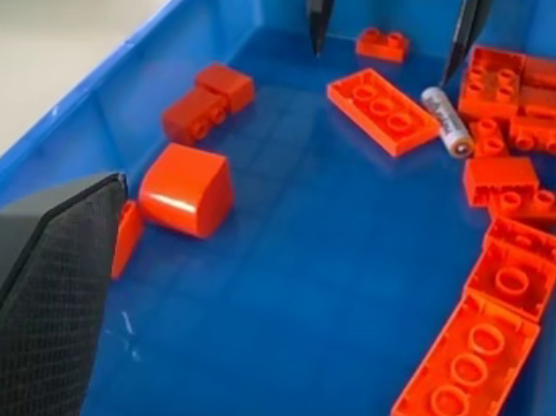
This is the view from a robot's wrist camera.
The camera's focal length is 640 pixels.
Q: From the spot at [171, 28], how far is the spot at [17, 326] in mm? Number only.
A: 280
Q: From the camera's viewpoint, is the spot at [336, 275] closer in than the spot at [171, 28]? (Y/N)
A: Y
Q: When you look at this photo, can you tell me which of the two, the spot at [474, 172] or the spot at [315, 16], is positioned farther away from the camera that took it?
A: spot at [315, 16]
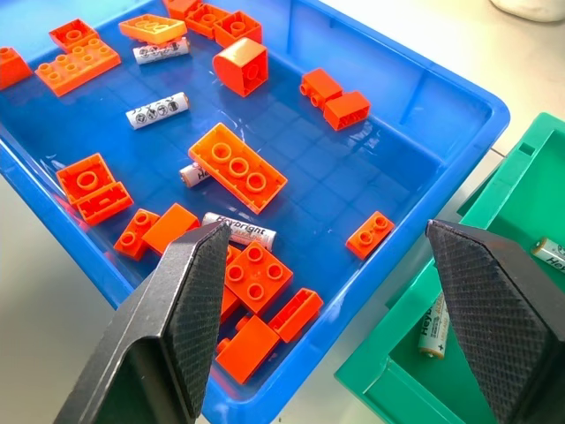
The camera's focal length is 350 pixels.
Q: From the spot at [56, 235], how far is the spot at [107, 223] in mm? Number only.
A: 61
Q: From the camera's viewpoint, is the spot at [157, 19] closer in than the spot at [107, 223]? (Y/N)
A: N
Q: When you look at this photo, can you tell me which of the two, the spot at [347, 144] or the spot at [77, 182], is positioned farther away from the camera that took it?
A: spot at [347, 144]
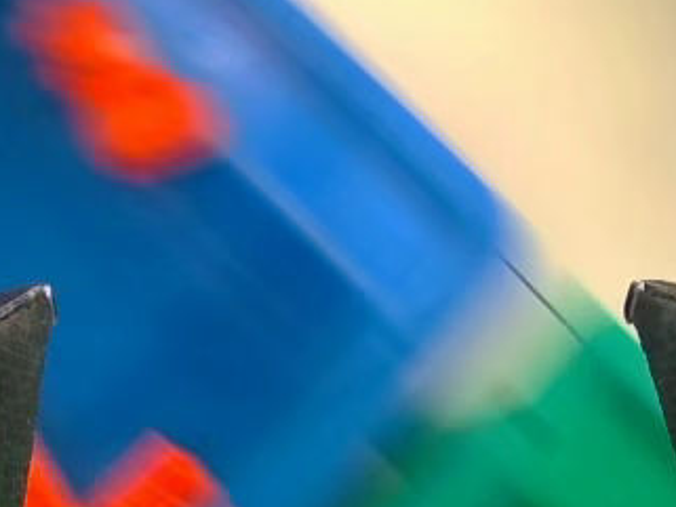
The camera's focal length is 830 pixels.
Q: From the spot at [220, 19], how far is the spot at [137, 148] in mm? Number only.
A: 49
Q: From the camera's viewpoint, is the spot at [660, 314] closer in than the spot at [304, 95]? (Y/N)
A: Y
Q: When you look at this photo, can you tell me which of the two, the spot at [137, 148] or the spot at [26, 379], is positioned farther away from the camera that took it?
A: spot at [137, 148]
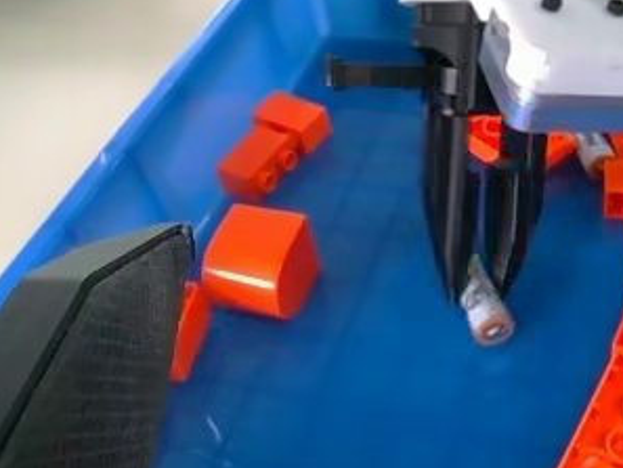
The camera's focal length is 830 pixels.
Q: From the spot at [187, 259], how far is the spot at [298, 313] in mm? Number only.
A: 202
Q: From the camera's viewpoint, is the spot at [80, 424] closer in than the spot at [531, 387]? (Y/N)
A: Y
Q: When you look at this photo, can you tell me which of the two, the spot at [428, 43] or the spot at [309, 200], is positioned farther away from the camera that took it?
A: spot at [309, 200]
